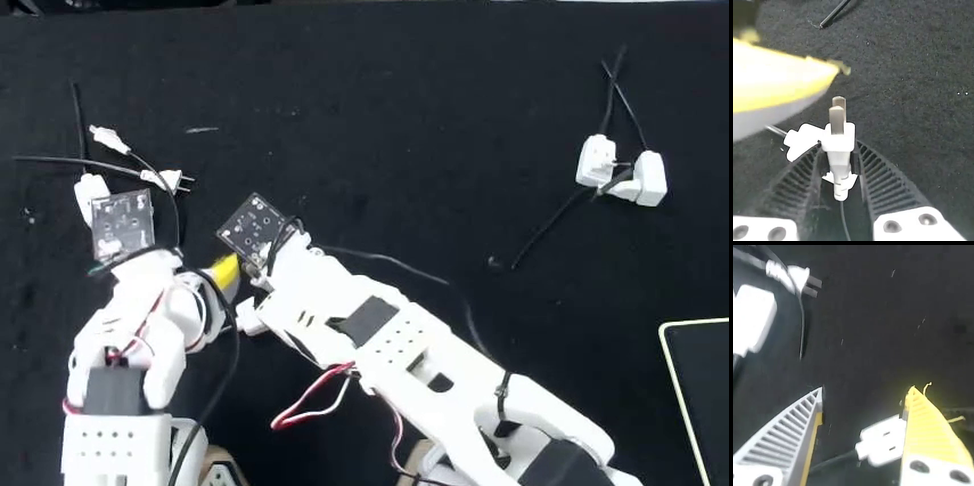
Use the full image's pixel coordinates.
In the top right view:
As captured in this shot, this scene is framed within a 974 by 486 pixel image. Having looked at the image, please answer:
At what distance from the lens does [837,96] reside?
18.0cm

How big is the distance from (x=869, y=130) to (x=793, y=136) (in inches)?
2.24

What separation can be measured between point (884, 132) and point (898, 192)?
91 mm

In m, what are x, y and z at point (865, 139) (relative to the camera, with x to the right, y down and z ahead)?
(0.009, 0.015, 0.175)

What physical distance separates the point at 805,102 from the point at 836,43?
0.431 ft

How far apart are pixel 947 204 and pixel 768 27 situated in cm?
19.7

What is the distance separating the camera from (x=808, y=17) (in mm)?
190

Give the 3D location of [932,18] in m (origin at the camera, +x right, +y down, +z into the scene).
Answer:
(0.068, -0.089, 0.197)

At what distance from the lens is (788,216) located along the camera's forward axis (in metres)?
0.078

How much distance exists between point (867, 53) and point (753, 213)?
147 mm

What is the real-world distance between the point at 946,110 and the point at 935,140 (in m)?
0.027

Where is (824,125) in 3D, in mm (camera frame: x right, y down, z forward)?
(-22, 4, 175)

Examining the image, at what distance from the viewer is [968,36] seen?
0.197 metres

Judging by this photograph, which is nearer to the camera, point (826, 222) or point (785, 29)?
point (826, 222)

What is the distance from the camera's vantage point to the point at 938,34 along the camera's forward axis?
0.640ft

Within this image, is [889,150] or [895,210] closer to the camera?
[895,210]

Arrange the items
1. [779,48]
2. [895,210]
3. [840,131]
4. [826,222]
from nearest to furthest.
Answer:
1. [895,210]
2. [840,131]
3. [826,222]
4. [779,48]

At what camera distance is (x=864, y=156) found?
11.4cm

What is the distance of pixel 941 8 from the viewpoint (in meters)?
0.200

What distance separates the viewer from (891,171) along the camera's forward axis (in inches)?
3.97

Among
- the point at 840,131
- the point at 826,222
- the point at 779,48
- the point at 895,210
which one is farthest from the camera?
the point at 779,48

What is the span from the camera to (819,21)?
19.0 cm
